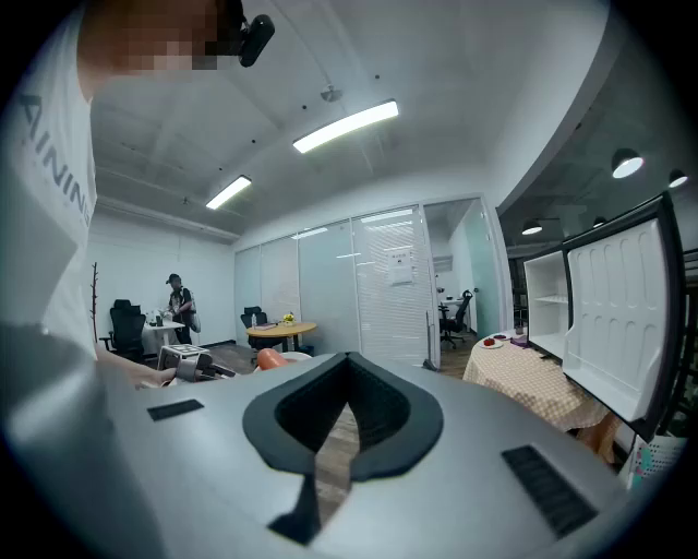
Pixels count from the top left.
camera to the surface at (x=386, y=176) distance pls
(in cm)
222.2 cm
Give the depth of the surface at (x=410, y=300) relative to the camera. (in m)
2.027 m
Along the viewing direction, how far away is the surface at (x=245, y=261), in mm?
3358 mm
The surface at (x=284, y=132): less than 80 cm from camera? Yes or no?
no
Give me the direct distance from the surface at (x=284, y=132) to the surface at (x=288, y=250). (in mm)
1889 mm
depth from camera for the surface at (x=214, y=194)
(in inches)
106.2 in
